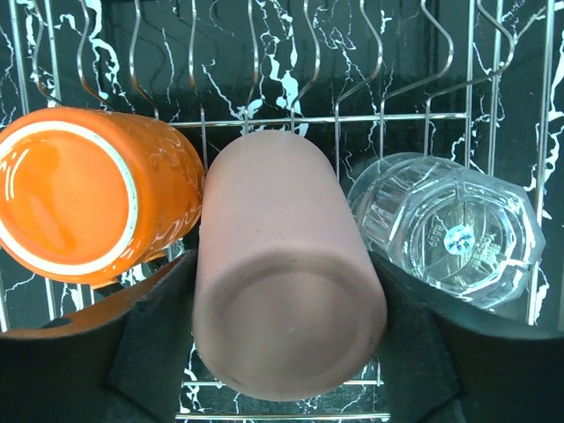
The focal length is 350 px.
Pick the nearer of the surface at (379, 102) and the surface at (233, 146).
surface at (233, 146)

Distance, the surface at (538, 44) to the surface at (379, 102) in centimeters? Leave out the unit.
11.9

i need the depth for the surface at (213, 27)
Measure in centimeters. Leave out the unit.
24.9

please estimate depth for the surface at (404, 141)
Measure in centimeters. Leave out the unit.
25.5

between the surface at (359, 128) and the surface at (212, 222) which is further from camera
surface at (359, 128)

What's the depth of the surface at (538, 44) in this frame in centimeters? Leave out the unit.
24.4

Give the 3D distance separating the surface at (233, 146) and the surface at (359, 128). Measure in centimeters. Leave out the unit.
11.0

